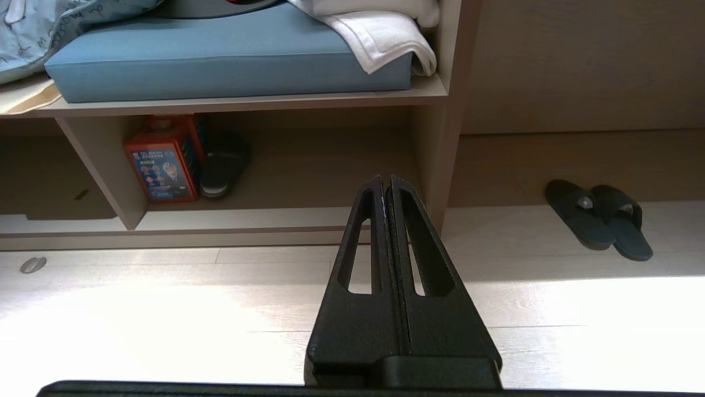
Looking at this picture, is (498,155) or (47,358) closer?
(47,358)

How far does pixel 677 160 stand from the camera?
3.892ft

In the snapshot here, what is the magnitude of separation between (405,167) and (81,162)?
105.6 cm

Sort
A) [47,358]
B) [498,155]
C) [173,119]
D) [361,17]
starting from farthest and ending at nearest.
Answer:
[498,155] > [173,119] > [47,358] > [361,17]

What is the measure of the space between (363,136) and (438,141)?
48.6 cm

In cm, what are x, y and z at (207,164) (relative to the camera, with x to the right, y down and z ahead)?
(-42.1, -10.9, 103.5)

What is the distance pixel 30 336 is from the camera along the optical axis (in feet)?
2.69

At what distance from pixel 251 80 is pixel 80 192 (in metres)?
0.75

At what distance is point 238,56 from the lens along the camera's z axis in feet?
2.23

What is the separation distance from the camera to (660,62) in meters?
1.16

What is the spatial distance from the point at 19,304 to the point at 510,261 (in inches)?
48.58

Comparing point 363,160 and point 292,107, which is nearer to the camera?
point 292,107

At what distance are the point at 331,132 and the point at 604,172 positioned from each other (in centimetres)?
90.3

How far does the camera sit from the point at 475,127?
131.3 centimetres

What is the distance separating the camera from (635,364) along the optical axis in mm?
722

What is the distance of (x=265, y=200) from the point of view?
101.2 centimetres

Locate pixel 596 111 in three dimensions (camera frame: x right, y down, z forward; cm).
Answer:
(86.0, -31.9, 127.0)

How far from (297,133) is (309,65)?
58.5cm

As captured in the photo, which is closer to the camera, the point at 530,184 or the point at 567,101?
the point at 530,184

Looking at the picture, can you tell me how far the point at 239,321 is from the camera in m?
0.82

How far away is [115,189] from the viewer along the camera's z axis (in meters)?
0.88

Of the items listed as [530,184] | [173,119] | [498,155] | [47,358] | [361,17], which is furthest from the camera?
[498,155]

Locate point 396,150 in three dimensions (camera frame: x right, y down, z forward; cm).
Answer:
(13.9, -16.6, 117.0)
